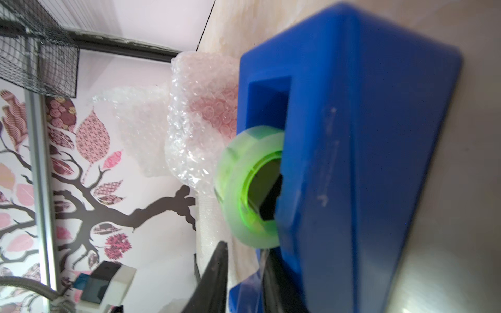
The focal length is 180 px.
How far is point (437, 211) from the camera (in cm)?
7.4
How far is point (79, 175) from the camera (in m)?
0.573
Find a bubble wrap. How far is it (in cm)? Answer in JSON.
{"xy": [204, 88], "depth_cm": 14.2}
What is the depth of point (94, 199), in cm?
59.1
